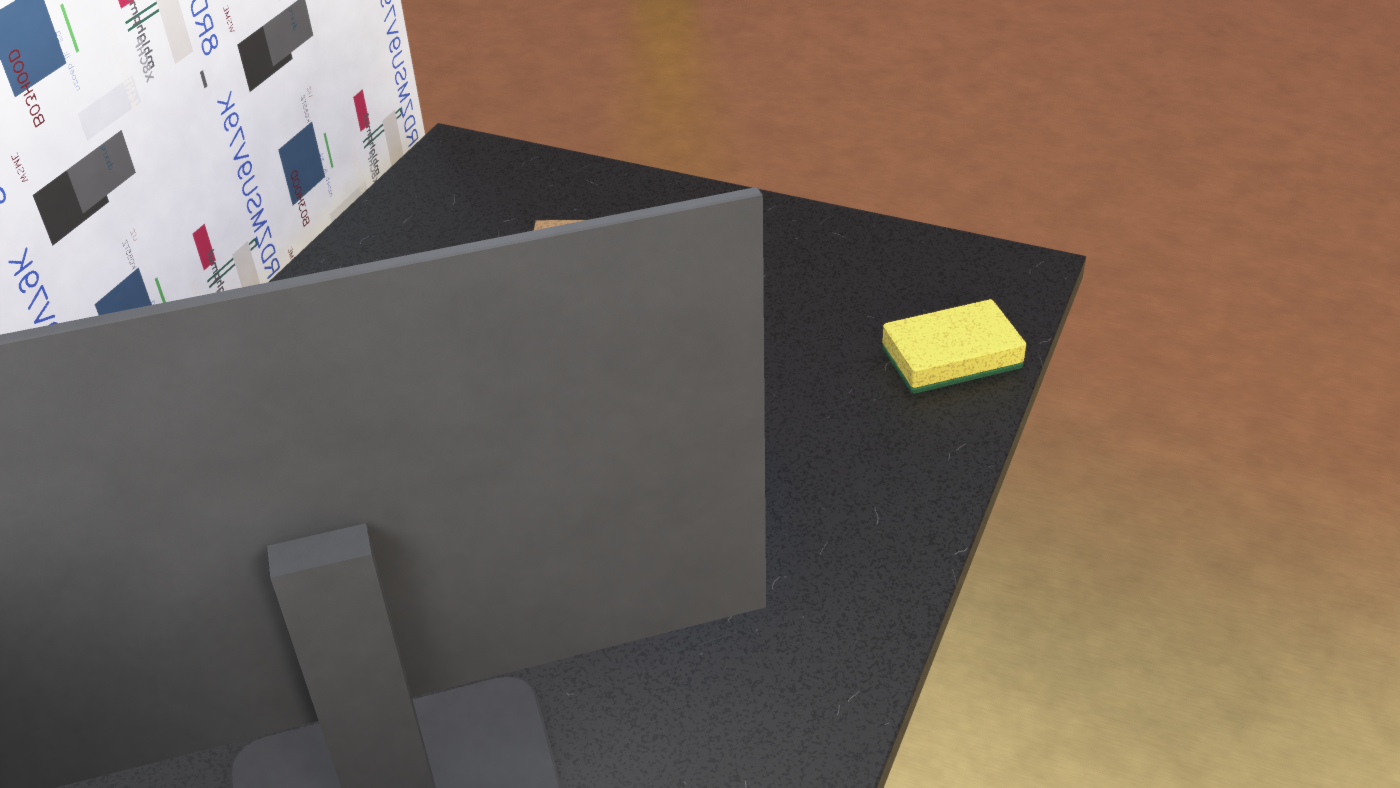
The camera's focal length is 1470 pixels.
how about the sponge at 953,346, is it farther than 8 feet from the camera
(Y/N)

N

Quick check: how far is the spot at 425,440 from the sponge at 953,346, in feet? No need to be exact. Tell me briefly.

Around 2 feet.

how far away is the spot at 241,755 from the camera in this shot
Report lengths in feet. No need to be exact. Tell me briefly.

Around 3 feet.

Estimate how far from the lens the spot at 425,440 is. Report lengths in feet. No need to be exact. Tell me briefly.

About 3 feet.

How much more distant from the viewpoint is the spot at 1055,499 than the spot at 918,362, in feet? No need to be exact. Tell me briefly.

3 feet more distance.

